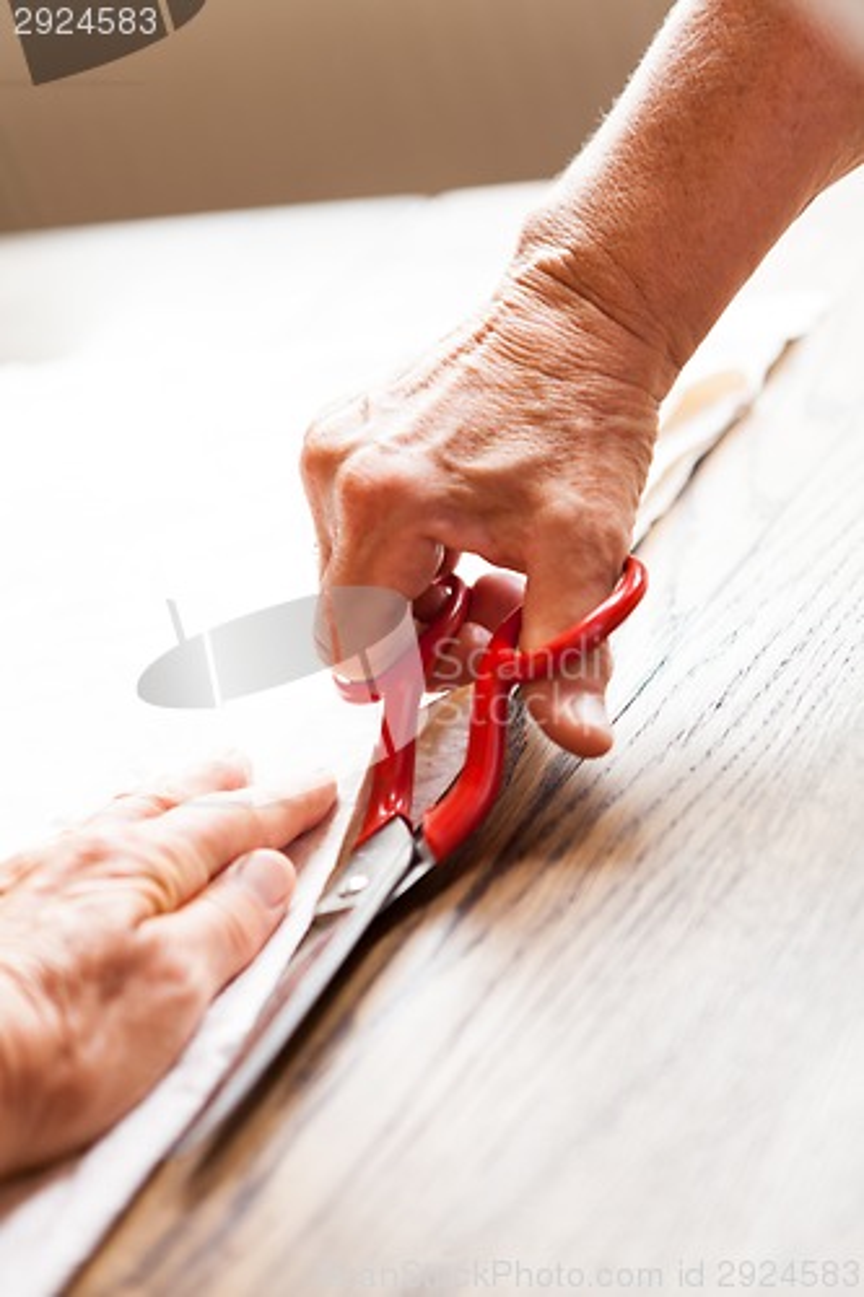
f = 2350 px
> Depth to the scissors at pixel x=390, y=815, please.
629 mm.
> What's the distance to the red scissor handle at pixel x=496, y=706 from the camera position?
646 mm.
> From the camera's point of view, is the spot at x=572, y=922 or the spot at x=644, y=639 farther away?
The spot at x=644, y=639.
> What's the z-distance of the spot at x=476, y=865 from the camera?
624 mm.
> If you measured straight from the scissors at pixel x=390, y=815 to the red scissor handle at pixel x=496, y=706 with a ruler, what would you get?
44 mm.
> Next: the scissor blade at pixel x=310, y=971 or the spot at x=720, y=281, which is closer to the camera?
The scissor blade at pixel x=310, y=971.
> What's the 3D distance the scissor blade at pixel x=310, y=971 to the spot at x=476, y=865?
69 mm.
